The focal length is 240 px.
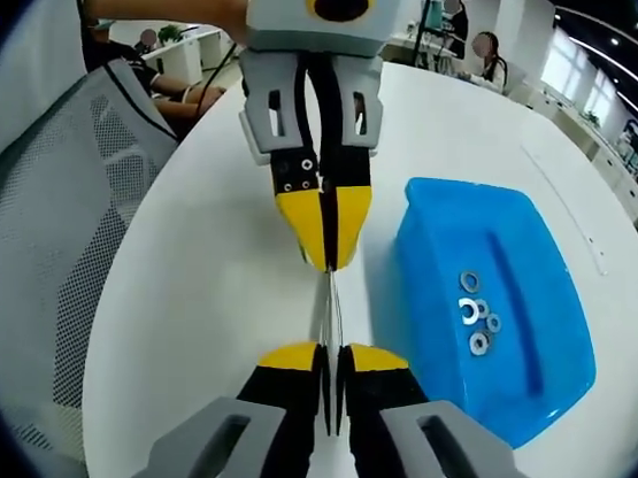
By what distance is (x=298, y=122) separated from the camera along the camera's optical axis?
113 millimetres

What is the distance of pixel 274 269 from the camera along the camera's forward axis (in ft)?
0.537

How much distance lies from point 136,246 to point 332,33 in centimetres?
21.2

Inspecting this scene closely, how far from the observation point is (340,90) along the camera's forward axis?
116 mm

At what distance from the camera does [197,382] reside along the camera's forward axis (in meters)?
0.114

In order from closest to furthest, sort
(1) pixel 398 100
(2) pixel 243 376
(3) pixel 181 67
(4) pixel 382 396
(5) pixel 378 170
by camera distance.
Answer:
1. (4) pixel 382 396
2. (2) pixel 243 376
3. (5) pixel 378 170
4. (1) pixel 398 100
5. (3) pixel 181 67

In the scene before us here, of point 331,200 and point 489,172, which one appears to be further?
point 489,172

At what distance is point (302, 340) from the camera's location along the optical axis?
0.135 m

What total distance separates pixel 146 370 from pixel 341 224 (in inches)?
6.24

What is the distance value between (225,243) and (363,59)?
157 mm

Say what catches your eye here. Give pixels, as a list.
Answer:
- container (540, 334)
- tweezers (333, 305)
- mesh chair (46, 218)

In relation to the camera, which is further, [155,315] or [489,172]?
[489,172]

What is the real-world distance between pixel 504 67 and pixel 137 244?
2441mm

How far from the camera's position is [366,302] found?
5.95 inches

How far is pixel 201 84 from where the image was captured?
2.521m

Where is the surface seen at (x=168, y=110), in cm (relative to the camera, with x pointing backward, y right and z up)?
(-55.6, -46.2, 38.1)

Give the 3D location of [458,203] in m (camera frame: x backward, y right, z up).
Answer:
(-0.158, 0.103, 0.026)

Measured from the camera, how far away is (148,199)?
0.202m
